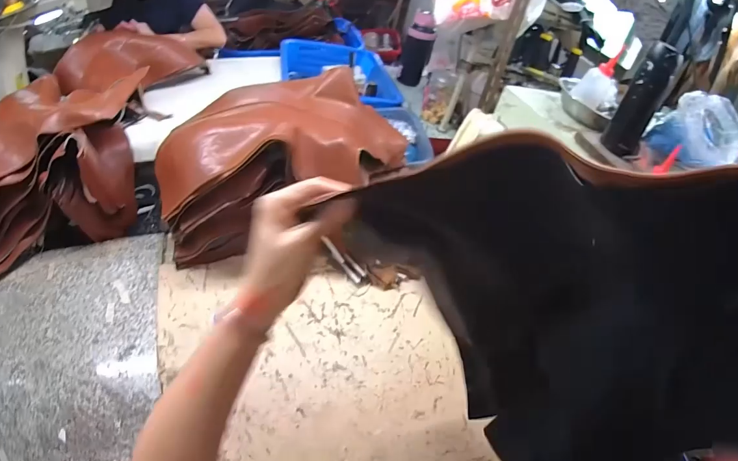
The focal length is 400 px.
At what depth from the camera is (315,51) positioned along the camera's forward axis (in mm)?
1280

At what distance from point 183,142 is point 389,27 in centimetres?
245.0

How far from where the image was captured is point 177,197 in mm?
561

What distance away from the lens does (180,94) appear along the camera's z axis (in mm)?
892

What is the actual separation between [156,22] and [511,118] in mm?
1086

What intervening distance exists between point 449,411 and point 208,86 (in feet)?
3.051

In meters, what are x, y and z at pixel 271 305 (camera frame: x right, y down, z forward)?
(-0.079, 0.059, 0.311)

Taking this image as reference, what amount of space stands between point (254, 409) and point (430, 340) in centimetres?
27.9

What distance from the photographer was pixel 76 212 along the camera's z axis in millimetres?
544

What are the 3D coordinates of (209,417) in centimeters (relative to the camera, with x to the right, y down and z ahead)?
(-13.4, 14.7, 28.2)

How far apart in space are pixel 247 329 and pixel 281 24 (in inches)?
56.10

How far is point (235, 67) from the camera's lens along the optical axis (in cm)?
103.9

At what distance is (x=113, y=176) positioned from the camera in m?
0.626

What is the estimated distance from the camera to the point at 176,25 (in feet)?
3.427

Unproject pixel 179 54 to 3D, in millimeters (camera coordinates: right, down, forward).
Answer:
(-490, -453, 873)

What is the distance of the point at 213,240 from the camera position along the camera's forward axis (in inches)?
23.51

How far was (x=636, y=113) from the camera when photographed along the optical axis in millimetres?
514

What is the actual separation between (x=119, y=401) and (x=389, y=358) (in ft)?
1.296
